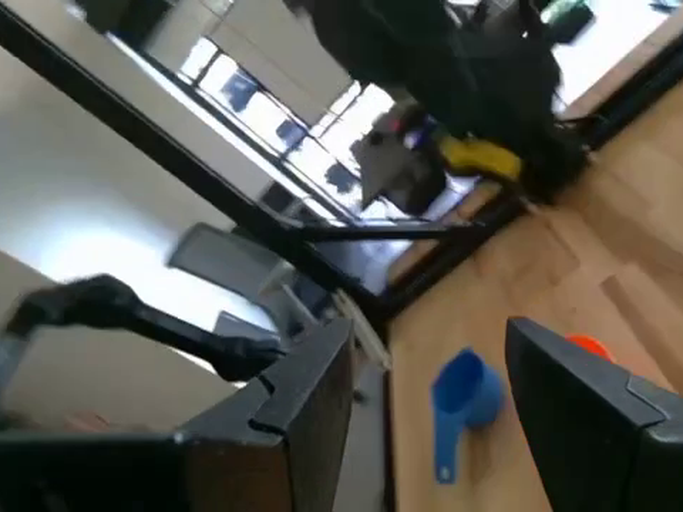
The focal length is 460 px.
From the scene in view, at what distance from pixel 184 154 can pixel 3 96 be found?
2924mm

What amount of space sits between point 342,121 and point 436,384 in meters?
2.729

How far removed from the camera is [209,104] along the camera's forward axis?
3315mm

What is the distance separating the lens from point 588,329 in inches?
17.66

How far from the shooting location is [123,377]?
287.8 centimetres

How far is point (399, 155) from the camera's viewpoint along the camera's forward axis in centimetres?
114.5

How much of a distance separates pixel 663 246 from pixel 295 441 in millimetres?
501

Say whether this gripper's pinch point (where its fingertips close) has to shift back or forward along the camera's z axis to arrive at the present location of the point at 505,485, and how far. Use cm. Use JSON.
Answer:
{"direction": "forward", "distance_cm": 31.0}

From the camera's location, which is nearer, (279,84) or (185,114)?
(279,84)

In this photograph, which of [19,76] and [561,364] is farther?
[19,76]

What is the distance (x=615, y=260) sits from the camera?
18.63 inches

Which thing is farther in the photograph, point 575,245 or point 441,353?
point 441,353

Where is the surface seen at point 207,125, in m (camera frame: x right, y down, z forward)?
(-0.944, -0.926, 3.400)

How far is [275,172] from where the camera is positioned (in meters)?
3.467

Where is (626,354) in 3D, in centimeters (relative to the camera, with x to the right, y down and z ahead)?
(26.3, 9.1, 39.8)

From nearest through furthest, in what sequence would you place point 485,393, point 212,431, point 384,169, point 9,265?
point 212,431 → point 485,393 → point 384,169 → point 9,265

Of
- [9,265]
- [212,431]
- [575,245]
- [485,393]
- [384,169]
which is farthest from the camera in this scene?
[9,265]

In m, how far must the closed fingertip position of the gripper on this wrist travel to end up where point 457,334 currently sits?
0.536

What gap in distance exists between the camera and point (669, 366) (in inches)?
14.15

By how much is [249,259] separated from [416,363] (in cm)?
159.3

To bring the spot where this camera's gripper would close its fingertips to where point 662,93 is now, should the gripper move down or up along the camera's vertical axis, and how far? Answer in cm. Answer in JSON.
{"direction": "up", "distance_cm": 24.0}

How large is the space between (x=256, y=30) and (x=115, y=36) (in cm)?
102.0

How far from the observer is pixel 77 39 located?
10.066 ft

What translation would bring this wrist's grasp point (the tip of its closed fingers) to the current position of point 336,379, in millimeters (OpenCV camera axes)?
(-23, 3, -26)

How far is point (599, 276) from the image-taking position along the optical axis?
47.9cm

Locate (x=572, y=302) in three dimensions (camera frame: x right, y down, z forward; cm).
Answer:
(25.8, 5.2, 48.9)

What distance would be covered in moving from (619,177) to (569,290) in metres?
0.174
